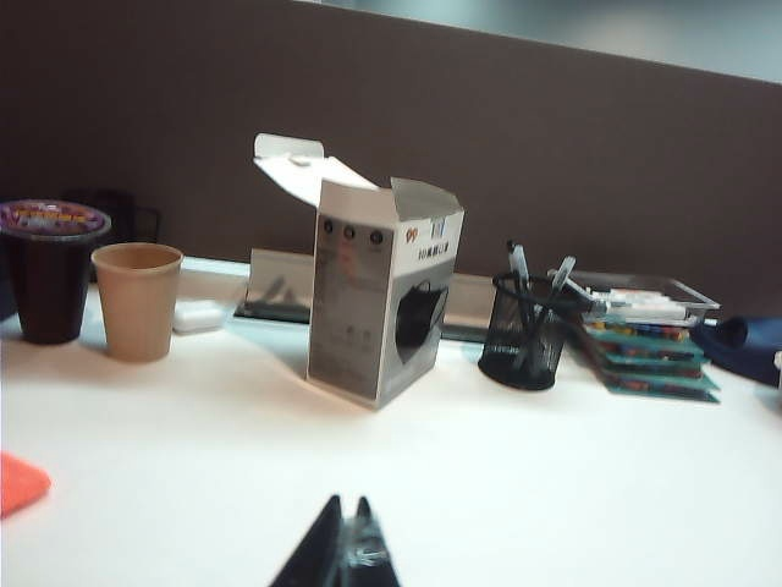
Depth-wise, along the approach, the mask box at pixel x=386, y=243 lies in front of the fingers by 0.344 m.
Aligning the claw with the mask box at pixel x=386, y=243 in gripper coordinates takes 0.006 m to the left and 0.100 m down.
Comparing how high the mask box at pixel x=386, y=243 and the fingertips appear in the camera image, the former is higher.
